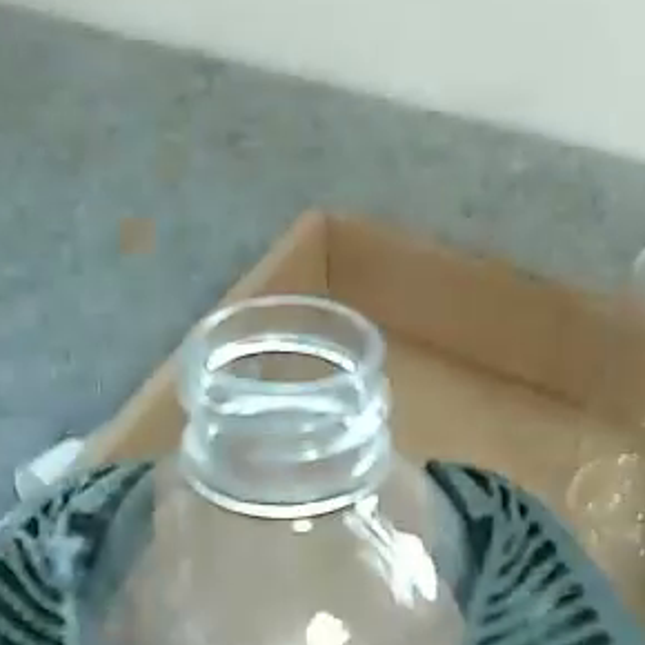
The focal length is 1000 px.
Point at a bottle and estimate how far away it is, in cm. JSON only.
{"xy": [270, 623], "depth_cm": 10.0}
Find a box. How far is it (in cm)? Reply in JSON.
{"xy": [492, 345], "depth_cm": 31.8}
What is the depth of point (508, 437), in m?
0.303
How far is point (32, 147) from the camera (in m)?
0.408
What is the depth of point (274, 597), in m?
0.101
